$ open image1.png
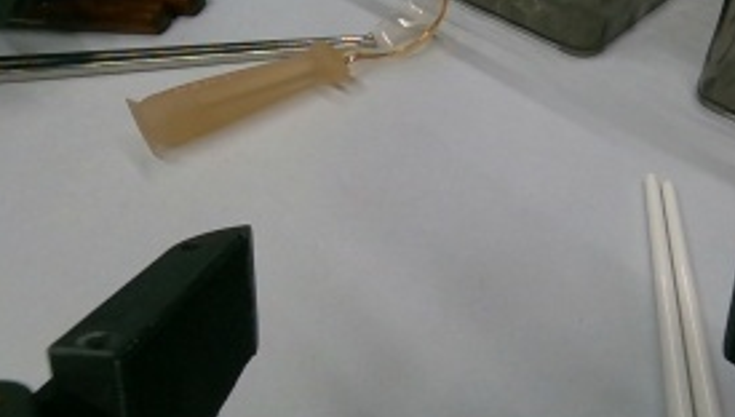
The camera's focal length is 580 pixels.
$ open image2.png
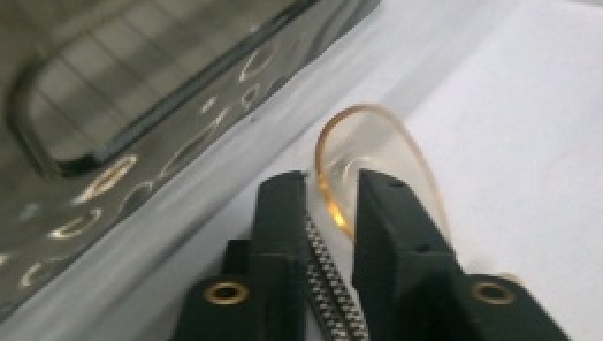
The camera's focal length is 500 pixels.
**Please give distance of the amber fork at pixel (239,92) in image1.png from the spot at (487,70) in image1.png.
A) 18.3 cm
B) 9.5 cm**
B

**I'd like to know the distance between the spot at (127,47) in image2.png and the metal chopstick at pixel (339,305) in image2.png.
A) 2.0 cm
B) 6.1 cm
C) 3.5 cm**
B

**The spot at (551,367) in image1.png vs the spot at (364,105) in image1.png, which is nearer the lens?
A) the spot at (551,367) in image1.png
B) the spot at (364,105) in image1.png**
A

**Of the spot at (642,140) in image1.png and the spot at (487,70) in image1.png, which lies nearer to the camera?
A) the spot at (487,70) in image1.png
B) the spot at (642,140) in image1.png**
B

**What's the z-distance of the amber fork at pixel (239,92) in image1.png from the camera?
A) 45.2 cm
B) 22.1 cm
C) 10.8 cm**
B

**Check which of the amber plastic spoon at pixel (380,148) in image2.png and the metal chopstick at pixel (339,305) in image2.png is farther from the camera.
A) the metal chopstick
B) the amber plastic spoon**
B

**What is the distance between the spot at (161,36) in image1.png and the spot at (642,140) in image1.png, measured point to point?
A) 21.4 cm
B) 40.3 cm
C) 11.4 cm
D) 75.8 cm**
A

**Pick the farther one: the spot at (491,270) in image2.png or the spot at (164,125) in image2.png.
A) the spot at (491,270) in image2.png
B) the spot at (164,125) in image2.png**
A

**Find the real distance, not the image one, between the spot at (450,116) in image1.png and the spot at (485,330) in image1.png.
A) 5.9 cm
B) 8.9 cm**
B

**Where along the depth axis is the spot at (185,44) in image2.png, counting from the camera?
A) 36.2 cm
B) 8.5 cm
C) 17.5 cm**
B

